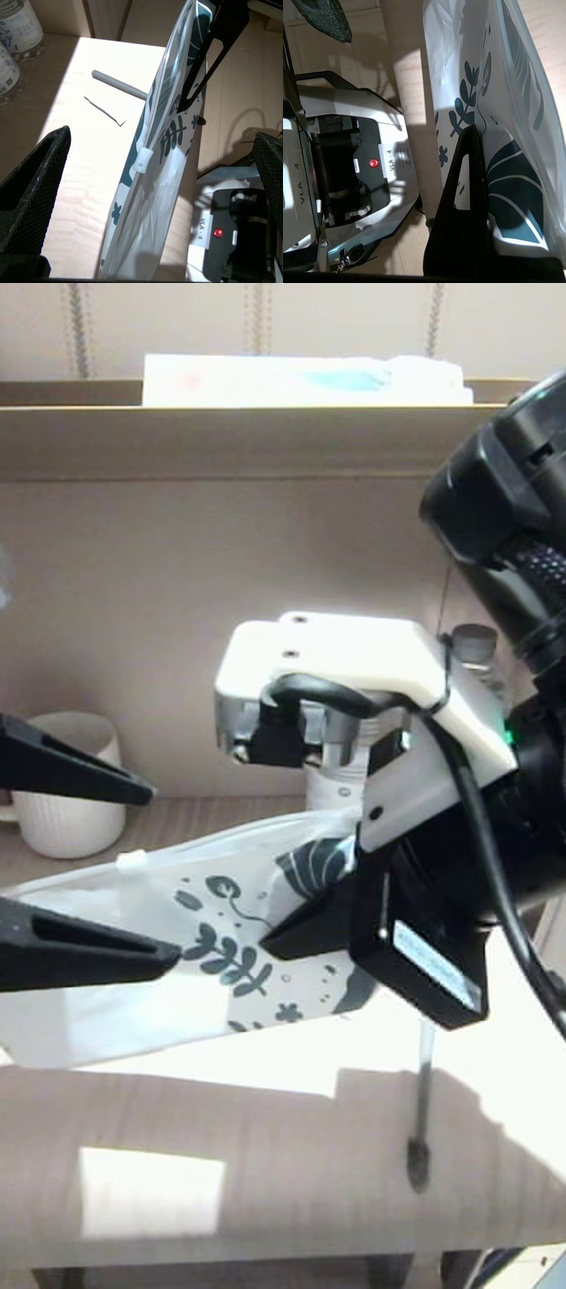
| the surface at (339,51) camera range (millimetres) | 1042 |
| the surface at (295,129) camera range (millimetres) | 420 |
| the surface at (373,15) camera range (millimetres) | 1041 |
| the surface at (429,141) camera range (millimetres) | 275 |
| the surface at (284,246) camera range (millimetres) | 330 |
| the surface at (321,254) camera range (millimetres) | 427 |
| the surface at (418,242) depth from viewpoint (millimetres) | 1001 |
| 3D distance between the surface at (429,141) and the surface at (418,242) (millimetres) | 826 |
